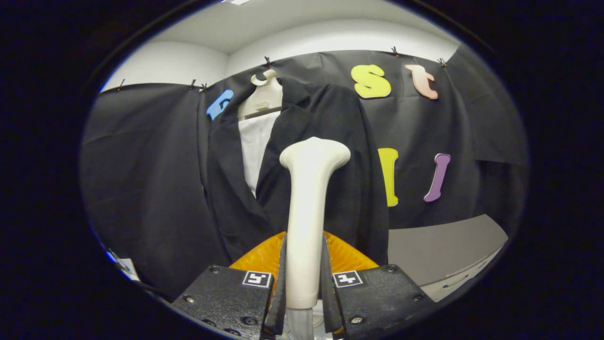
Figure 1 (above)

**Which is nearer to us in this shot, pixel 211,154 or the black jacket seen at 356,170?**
black jacket seen at 356,170

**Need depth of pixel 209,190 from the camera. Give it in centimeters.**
36.8

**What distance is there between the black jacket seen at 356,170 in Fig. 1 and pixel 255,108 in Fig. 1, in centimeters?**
27.2

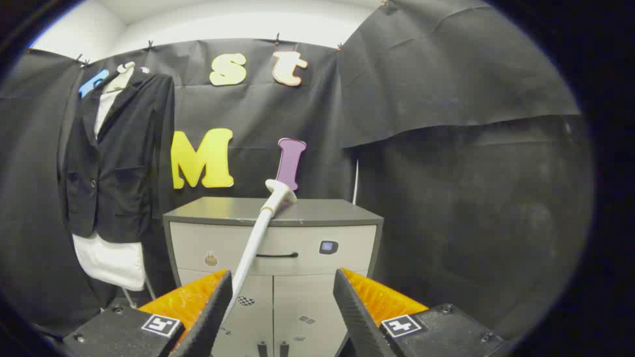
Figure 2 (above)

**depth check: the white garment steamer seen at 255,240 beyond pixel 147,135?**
no

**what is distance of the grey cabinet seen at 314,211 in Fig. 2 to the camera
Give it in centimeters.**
54.2

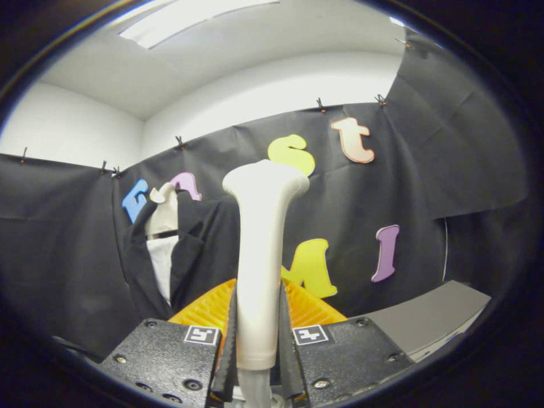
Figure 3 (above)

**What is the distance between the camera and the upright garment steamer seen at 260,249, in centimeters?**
12.2

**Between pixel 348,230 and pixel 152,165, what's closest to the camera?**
pixel 348,230

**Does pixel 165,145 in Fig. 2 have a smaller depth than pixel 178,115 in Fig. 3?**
yes

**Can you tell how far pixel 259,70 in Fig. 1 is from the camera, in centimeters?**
73.6

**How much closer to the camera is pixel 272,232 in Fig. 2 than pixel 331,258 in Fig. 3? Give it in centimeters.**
23.9

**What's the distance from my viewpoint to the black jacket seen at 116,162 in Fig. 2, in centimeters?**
37.5

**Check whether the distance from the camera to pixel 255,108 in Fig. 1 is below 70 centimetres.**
yes

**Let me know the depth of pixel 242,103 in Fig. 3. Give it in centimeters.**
131.2

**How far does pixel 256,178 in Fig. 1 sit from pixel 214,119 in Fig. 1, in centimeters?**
22.5

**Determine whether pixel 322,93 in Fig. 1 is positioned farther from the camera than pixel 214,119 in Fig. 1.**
no

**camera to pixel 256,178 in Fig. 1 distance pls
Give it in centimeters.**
30.0

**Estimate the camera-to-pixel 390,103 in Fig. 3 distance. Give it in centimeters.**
60.4

